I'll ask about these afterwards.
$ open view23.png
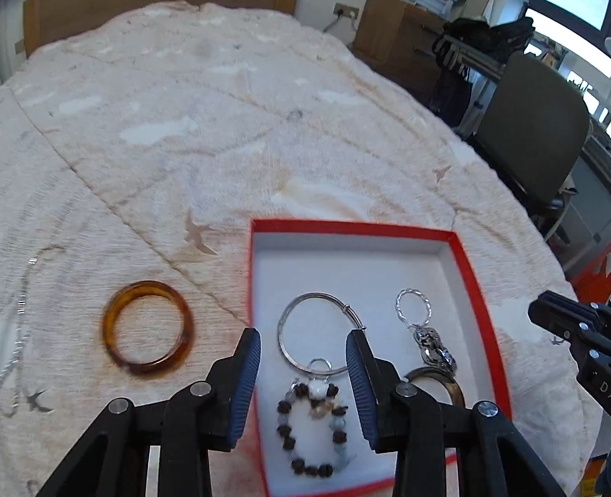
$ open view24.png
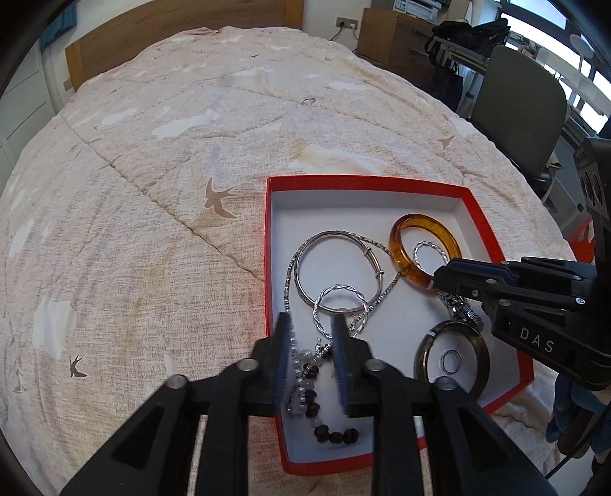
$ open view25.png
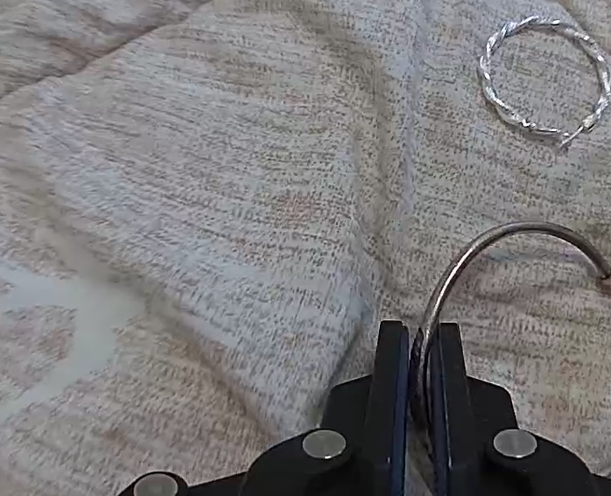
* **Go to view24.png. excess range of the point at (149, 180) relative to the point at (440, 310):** 4.5 cm.
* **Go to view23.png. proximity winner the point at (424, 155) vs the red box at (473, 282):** The red box at (473, 282).
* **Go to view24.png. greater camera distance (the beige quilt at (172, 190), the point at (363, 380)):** The beige quilt at (172, 190).
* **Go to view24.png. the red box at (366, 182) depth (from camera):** 19.1 cm.
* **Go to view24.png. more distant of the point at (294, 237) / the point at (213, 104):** The point at (213, 104).
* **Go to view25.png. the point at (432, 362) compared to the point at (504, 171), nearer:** The point at (432, 362).
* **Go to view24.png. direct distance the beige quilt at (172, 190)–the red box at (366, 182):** 19.3 cm.
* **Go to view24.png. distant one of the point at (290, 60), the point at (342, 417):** The point at (290, 60).
